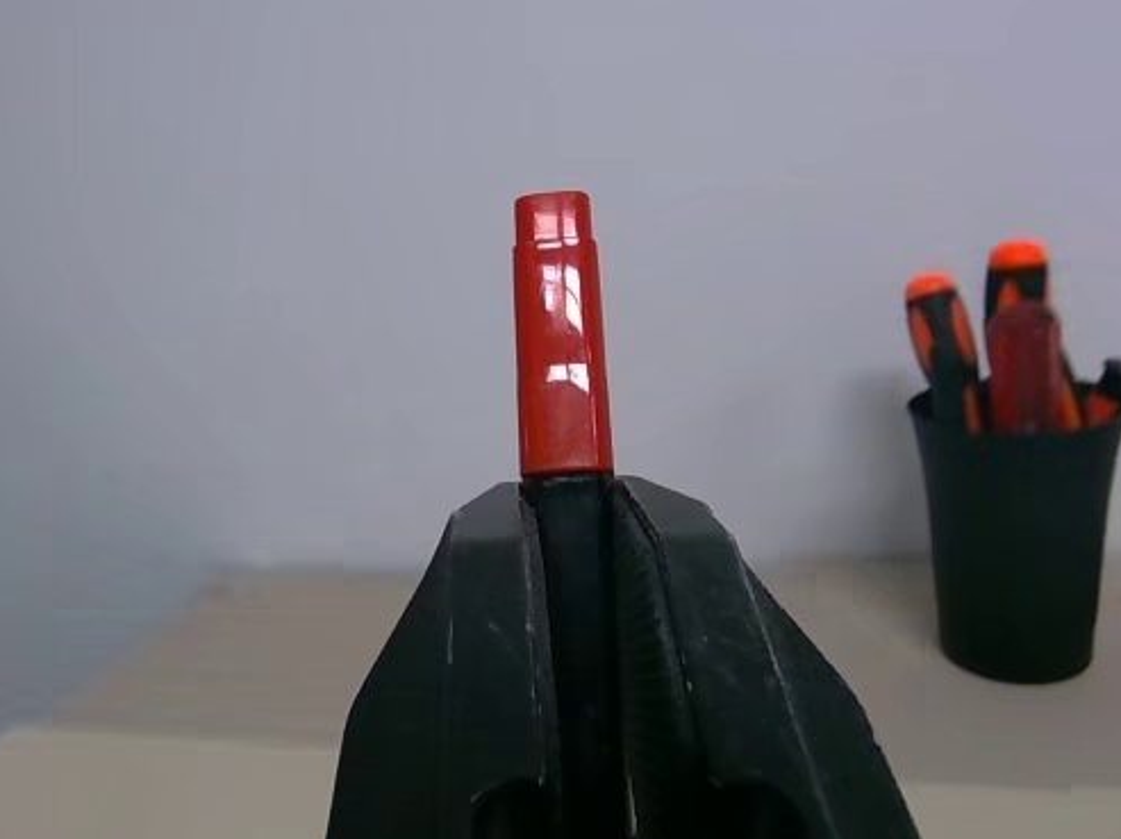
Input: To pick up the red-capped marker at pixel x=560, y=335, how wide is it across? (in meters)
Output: 0.010 meters
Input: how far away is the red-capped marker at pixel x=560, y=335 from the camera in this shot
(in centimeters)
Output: 10.5 centimeters
